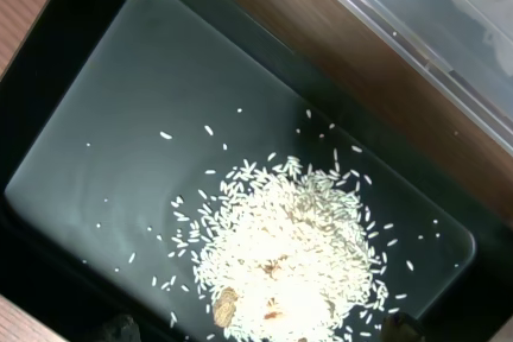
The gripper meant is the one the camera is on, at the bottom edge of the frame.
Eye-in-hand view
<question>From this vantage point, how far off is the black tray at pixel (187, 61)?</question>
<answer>21.2 centimetres</answer>
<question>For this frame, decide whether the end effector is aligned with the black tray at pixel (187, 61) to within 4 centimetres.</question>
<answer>Nope</answer>
